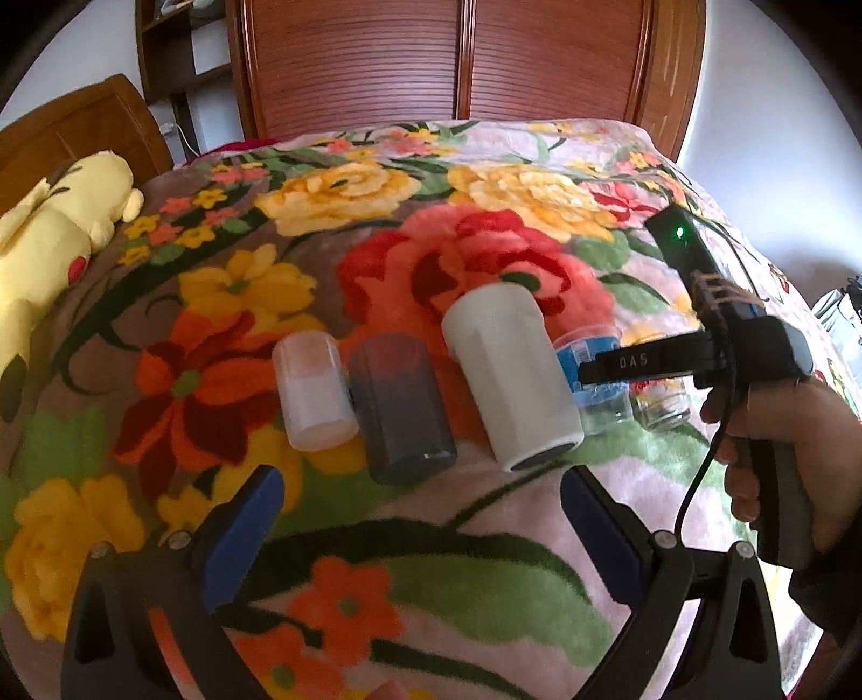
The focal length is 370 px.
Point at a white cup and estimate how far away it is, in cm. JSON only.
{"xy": [512, 377], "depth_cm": 22.2}
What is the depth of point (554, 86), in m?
0.81
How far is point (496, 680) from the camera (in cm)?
16.3
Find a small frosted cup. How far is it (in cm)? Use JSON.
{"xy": [313, 393], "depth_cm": 22.5}
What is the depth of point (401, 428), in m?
0.22
